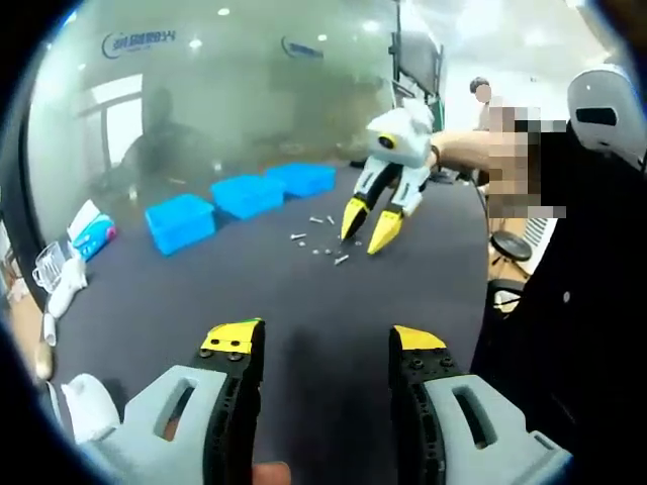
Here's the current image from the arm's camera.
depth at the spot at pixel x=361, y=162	0.822 m
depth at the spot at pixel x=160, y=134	0.393 m
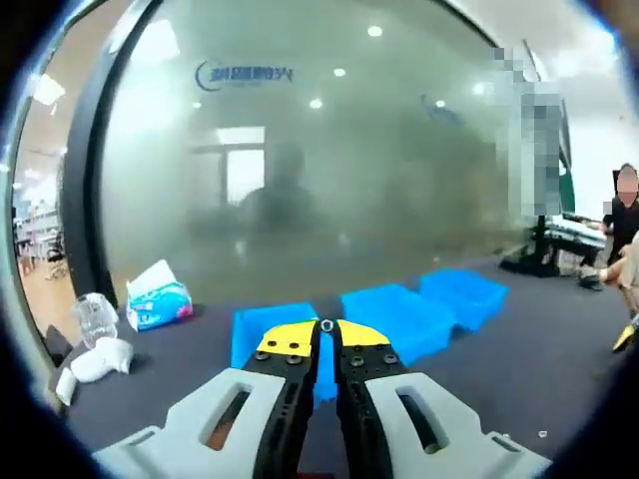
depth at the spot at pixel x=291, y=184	0.438 m
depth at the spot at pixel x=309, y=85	0.416 m
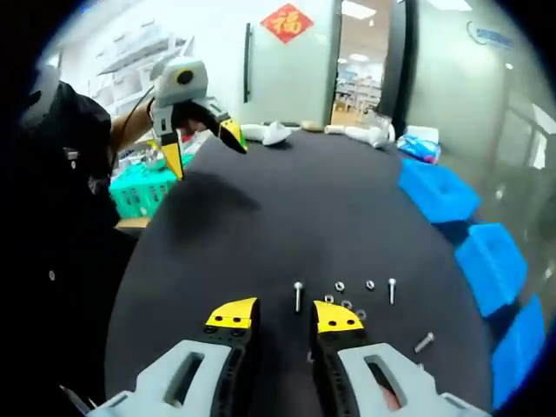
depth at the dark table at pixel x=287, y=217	0.219 m
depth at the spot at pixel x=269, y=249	0.181 m
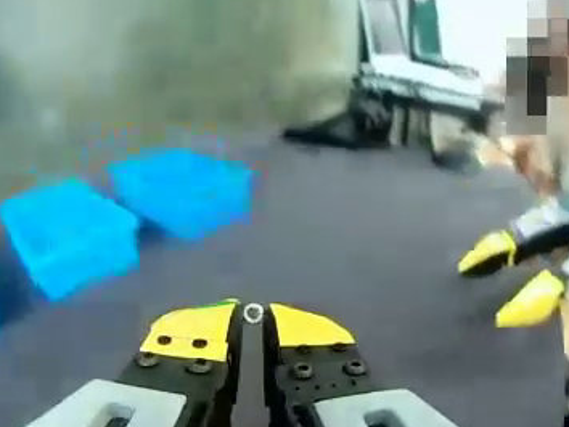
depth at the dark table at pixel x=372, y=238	0.393 m
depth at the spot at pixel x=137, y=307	0.277 m
